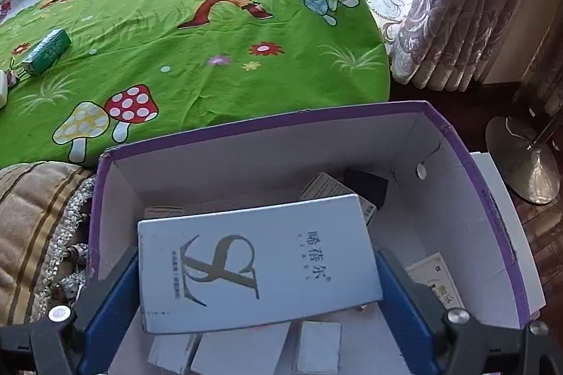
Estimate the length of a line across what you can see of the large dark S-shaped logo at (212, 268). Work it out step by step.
Physical size ≈ 2.4 cm
Opposite edges: (182, 272), (253, 265)
Apparent size = sqrt((253 - 182)^2 + (272 - 265)^2) = 71 px
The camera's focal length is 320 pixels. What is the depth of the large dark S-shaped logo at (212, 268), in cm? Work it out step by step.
Distance from the camera = focal length * physical size / apparent size = 320 * 2.4 / 71 = 10.8 cm
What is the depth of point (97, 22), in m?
0.384
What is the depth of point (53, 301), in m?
0.146
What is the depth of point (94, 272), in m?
0.185
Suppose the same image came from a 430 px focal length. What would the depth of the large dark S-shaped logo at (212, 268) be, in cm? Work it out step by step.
Distance from the camera = focal length * physical size / apparent size = 430 * 2.4 / 71 = 14.5 cm
